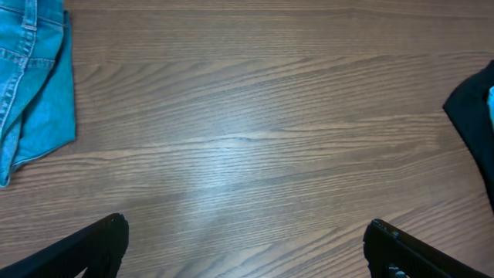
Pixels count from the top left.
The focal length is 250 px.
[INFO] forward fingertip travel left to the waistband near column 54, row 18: 26.7cm
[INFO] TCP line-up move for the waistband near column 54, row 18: 23.7cm to the left / 7.2cm up
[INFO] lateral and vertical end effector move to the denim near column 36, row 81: 25.2cm to the left / 0.4cm up
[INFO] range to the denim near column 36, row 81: 29.5cm
